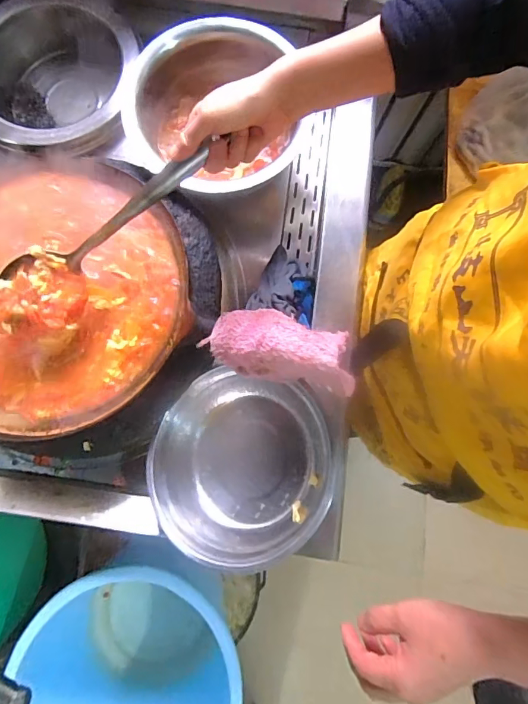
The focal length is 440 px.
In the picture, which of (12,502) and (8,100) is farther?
(8,100)

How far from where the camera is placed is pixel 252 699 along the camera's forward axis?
1.45 metres

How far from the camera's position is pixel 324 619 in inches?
60.68

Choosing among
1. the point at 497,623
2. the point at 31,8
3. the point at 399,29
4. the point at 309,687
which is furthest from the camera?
the point at 309,687

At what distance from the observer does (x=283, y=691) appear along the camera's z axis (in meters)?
1.48

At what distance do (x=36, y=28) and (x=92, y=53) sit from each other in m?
0.09

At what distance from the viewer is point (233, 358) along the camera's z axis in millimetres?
505

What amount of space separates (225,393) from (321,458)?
15.5 cm

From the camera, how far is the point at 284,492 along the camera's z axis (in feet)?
2.07

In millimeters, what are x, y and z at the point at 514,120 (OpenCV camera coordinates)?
(437, -411, 701)

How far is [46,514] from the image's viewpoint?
629 millimetres

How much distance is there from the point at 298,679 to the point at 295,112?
61.64 inches

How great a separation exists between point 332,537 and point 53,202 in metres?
0.58

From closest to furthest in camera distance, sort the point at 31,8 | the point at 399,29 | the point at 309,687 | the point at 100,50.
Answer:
the point at 399,29, the point at 31,8, the point at 100,50, the point at 309,687

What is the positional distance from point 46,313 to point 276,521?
1.229ft

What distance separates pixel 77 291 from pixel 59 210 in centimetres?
13.4

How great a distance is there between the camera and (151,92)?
0.61 metres

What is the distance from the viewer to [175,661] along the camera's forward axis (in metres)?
0.95

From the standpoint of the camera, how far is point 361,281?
66.4cm

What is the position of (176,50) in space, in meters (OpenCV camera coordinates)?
(-0.129, -0.446, 0.568)

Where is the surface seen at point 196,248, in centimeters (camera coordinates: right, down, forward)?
(-9.1, -14.7, 57.6)

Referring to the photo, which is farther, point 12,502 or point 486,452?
point 12,502

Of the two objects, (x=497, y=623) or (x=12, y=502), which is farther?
(x=12, y=502)
